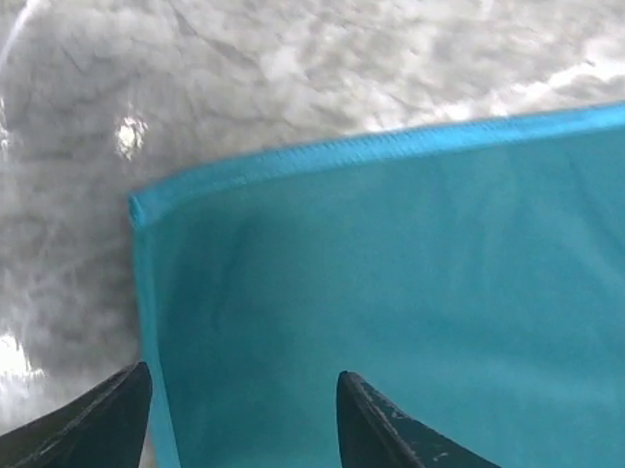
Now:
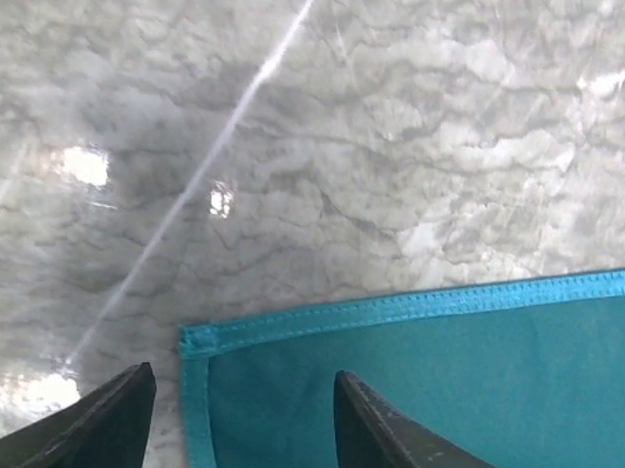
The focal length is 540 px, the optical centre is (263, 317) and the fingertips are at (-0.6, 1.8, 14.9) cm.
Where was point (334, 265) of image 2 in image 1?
[197, 92]
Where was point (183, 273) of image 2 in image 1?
[36, 102]
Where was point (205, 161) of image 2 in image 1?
out of view
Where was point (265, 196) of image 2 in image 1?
[115, 14]
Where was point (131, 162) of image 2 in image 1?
out of view
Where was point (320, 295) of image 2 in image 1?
[186, 125]
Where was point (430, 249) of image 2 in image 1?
[294, 74]
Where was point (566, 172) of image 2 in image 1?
out of view
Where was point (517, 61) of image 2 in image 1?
out of view
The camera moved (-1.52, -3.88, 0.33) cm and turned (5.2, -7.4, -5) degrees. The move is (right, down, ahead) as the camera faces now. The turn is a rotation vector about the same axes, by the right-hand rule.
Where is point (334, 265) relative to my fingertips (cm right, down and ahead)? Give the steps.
Match in image 1: (197, 92)
Lens distortion: small
Corrected for the turn = (197, 92) rotated by (-5.2, 7.4, 5) degrees = (285, 147)
Parallax in y = 147 - 265 = -118 px
Pixels from centre = 147 - 317 = -170 px
Depth = (focal length * move down - pixels from centre * move ahead) / parallax = (540 * (-3.88) - (-170) * 0.33) / (-118) = (-2095.2 - (-56.1)) / (-118) = -2039.1 / (-118) = 17.3 cm
Right of the camera = (x - centre x) * depth / focal length = (334 - 263) * 17.3 / 540 = 2.3 cm
Down from the camera = (y - centre y) * depth / focal length = (265 - 317) * 17.3 / 540 = -1.7 cm
Offset = (right, down, depth) - fingertips = (2.3, -1.7, 17.3) - (-0.6, 1.8, 14.9) = (2.9, -3.5, 2.4) cm
Would the fingertips close on that exact spot? no
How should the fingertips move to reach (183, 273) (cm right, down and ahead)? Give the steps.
Match in image 1: (36, 102)
Lens distortion: small
Corrected for the turn = (36, 102) rotated by (-5.2, 7.4, 5) degrees = (136, 150)
Parallax in y = 150 - 273 = -123 px
Pixels from centre = 150 - 317 = -167 px
Depth = (focal length * move down - pixels from centre * move ahead) / parallax = (540 * (-3.88) - (-167) * 0.33) / (-123) = (-2095.2 - (-55.11)) / (-123) = -2040.09 / (-123) = 16.6 cm
Right of the camera = (x - centre x) * depth / focal length = (183 - 263) * 16.6 / 540 = -2.5 cm
Down from the camera = (y - centre y) * depth / focal length = (273 - 317) * 16.6 / 540 = -1.4 cm
Offset = (right, down, depth) - fingertips = (-2.5, -1.4, 16.6) - (-0.6, 1.8, 14.9) = (-1.9, -3.2, 1.7) cm
Would the fingertips close on that exact spot? no
